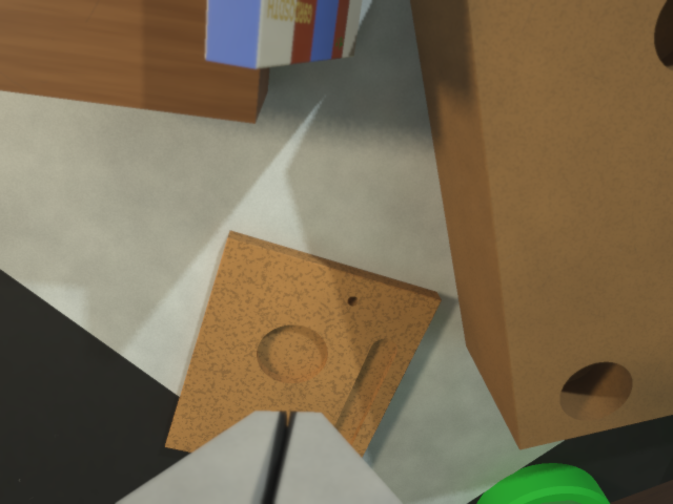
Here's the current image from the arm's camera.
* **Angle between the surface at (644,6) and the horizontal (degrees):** 0
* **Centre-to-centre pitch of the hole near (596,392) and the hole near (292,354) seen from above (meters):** 0.128
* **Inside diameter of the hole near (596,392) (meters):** 0.030
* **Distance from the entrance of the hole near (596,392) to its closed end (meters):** 0.025
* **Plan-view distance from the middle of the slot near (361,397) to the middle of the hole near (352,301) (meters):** 0.063
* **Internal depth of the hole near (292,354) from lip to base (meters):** 0.006
